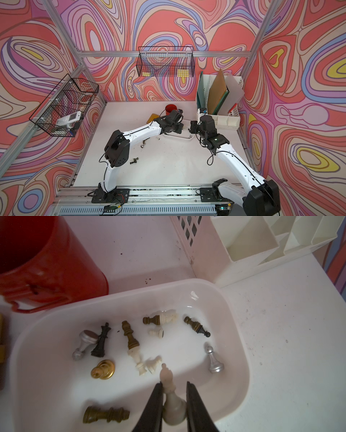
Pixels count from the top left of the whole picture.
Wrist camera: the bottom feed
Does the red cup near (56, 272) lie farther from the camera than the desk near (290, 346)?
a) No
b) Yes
a) No
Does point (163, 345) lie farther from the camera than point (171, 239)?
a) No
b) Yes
a) No
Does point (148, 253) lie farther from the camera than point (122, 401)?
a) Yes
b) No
a) Yes
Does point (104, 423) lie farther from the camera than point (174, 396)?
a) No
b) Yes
b) Yes
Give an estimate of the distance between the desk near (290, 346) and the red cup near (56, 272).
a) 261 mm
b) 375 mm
b) 375 mm
